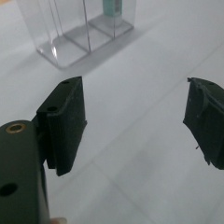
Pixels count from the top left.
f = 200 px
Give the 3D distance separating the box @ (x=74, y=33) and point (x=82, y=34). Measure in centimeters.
About 1.3 cm
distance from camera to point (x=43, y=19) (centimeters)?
About 19.5 cm
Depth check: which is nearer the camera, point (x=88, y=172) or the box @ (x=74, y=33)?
Point (x=88, y=172)
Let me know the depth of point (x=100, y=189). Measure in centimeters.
About 15.6 cm
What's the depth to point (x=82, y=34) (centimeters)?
About 22.5 cm
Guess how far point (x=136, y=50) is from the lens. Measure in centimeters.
About 25.4 cm
